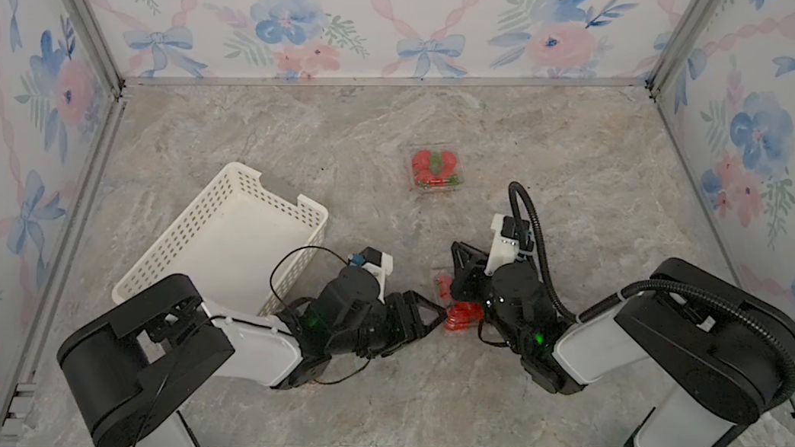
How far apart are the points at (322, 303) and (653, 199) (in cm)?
70.0
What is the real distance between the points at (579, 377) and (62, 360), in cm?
55.1
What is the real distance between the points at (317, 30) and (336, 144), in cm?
24.0
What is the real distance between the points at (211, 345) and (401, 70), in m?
0.866
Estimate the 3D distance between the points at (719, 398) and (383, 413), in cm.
47.0
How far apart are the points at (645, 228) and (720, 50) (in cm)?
37.4
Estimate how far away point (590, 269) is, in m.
0.964
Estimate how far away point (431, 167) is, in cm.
106.0
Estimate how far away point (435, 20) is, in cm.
115.7
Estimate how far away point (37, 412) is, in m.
0.823
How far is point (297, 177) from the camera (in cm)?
107.9
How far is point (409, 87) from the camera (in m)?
1.232
